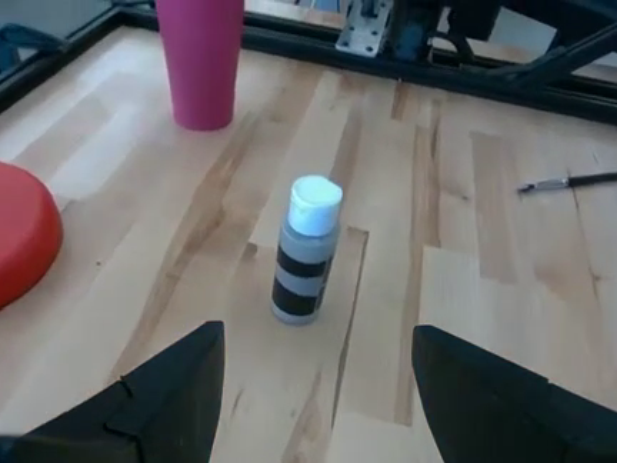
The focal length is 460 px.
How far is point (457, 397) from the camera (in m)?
0.085
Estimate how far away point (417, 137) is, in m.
0.470
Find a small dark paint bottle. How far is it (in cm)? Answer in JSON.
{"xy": [303, 252], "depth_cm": 25.4}
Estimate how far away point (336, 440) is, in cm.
25.3
